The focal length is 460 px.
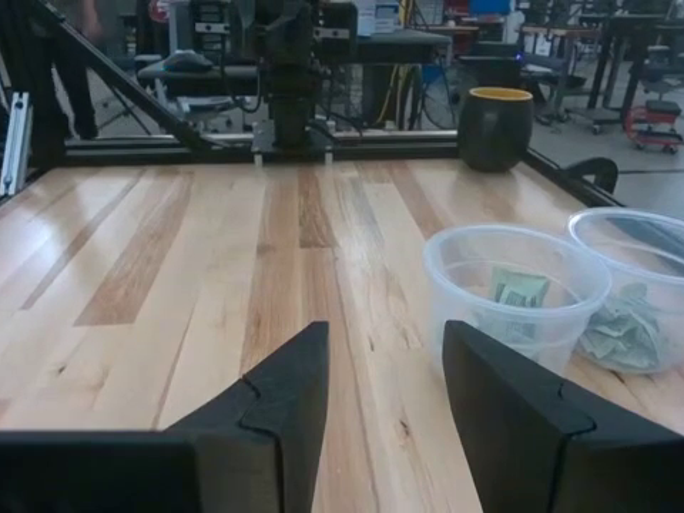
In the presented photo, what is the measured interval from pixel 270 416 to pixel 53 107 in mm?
747

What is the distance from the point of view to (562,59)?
377.4 centimetres

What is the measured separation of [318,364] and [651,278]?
0.26 meters

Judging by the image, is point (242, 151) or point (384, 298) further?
point (242, 151)

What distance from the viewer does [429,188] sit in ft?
2.05

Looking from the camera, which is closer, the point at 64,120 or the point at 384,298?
the point at 384,298

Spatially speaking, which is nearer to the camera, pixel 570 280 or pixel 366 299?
pixel 570 280

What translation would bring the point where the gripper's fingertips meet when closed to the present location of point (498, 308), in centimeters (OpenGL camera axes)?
(7.1, -0.8, -13.5)

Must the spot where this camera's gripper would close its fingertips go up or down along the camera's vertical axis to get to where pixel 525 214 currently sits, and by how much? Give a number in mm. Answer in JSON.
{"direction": "up", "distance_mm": 70}

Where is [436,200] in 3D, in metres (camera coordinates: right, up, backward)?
(0.120, 0.071, -0.590)

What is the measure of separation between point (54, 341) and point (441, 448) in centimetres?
28.5

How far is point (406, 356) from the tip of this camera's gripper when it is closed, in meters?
0.23

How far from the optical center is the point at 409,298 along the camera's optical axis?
0.40 m

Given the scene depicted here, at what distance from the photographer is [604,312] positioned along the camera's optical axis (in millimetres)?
293

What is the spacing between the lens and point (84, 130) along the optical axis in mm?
724

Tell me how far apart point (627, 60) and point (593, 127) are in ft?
1.78

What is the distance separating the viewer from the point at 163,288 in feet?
1.33

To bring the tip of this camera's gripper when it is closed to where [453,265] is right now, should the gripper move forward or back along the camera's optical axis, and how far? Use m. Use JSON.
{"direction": "forward", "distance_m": 0.207}

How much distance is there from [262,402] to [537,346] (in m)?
0.22

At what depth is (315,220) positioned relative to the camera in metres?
0.53

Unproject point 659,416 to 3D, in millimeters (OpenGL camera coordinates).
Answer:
(197, -99, -284)

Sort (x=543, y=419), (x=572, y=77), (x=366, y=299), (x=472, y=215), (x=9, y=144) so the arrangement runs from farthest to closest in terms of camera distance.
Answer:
(x=572, y=77)
(x=9, y=144)
(x=472, y=215)
(x=366, y=299)
(x=543, y=419)

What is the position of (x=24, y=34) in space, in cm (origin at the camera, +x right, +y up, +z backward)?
(-40.5, 28.3, -59.1)

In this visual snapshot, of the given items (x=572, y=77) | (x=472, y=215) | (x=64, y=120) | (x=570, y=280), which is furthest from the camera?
(x=572, y=77)

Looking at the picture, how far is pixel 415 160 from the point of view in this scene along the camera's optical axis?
0.73 meters

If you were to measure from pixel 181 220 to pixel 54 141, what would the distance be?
11.81 inches

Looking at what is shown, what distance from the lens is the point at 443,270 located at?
304 mm
